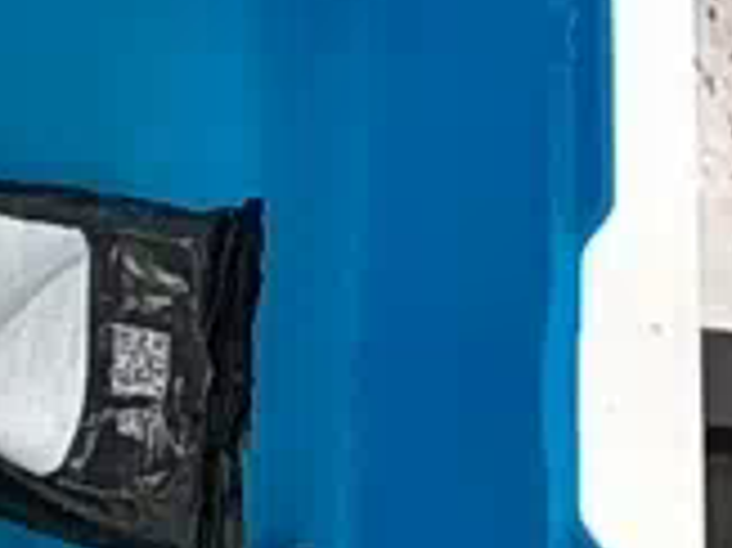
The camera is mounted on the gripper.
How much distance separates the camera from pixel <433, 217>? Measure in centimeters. about 27.7 centimeters
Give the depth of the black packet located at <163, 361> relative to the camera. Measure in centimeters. about 19.3 centimeters
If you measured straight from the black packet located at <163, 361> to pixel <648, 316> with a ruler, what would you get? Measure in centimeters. about 25.9 centimeters
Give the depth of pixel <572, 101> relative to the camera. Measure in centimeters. about 26.3 centimeters
